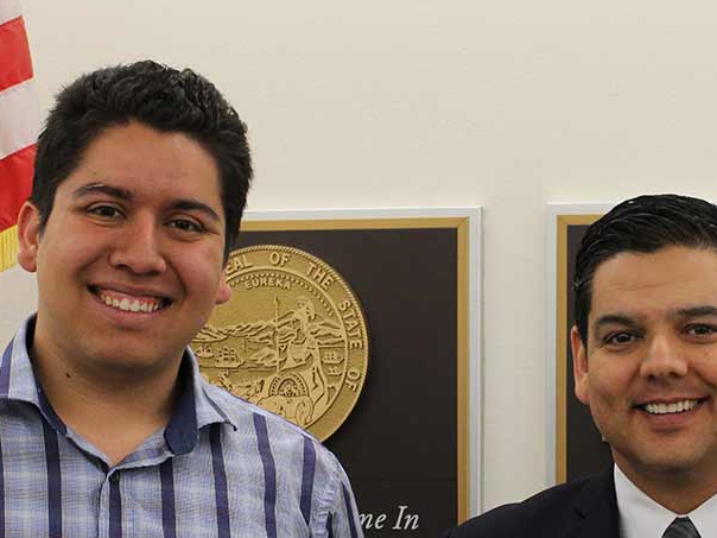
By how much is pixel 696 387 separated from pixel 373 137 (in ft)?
2.97

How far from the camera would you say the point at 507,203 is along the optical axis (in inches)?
90.5

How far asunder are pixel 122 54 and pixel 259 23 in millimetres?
261

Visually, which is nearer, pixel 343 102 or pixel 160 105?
pixel 160 105

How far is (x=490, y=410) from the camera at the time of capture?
2296 mm

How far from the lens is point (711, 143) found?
7.29ft

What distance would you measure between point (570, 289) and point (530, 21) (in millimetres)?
462

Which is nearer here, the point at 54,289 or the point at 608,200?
the point at 54,289

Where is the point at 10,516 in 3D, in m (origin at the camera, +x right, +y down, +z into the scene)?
(-0.40, 0.29, 1.61)

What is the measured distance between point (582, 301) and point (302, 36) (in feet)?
2.90

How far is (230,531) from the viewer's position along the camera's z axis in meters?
1.66

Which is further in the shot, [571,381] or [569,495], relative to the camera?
[571,381]

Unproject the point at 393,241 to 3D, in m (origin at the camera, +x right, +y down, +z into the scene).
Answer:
(0.06, -0.05, 2.32)

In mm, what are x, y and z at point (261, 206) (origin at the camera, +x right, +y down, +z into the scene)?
(-168, -110, 2393)

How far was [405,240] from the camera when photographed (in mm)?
2315

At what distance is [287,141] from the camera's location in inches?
94.5

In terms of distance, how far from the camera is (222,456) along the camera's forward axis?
172cm

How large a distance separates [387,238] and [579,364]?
2.04 ft

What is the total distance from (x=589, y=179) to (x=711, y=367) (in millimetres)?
691

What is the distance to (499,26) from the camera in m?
2.32

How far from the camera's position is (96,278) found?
1639 mm
